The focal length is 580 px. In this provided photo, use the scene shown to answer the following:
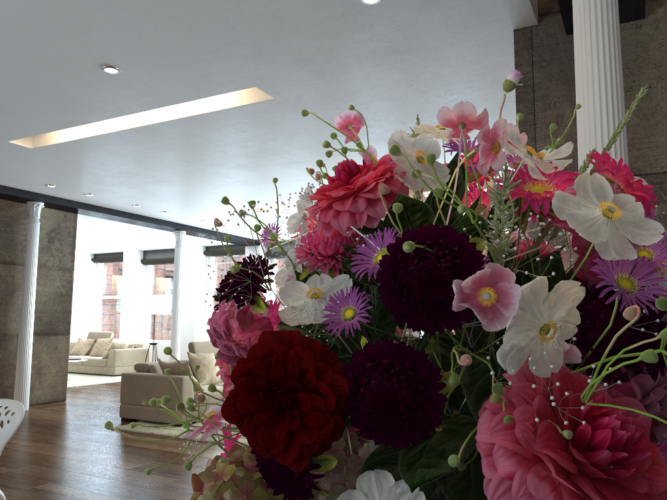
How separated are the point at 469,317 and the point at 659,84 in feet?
10.7

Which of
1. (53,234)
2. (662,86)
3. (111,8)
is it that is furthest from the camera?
(53,234)

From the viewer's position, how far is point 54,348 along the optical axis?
28.4ft

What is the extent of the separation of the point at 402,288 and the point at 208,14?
3329mm

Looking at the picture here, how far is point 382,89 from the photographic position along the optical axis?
4.38m

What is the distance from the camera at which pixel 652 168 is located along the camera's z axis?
9.98ft

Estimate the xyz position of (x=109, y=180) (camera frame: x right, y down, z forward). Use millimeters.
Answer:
(-2838, -886, 7305)

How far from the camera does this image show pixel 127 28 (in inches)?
138

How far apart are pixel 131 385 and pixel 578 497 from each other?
738 centimetres

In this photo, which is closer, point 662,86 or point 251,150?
point 662,86

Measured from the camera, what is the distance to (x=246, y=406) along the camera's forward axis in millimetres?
407

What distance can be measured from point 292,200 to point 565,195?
817cm

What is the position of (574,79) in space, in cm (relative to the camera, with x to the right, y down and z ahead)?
(137, -97, 328)

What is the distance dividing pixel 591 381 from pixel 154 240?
1323cm

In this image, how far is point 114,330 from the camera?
1508 centimetres

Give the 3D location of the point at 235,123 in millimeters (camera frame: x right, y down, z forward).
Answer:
(-876, -1133, 5164)

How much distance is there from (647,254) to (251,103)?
454 cm

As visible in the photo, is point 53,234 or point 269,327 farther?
point 53,234

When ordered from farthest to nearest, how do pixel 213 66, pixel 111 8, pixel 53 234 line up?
1. pixel 53 234
2. pixel 213 66
3. pixel 111 8

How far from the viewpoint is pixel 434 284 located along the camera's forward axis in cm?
38

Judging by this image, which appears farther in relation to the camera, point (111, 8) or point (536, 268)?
point (111, 8)

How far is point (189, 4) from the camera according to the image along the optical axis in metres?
3.22

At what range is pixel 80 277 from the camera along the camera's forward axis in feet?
50.6
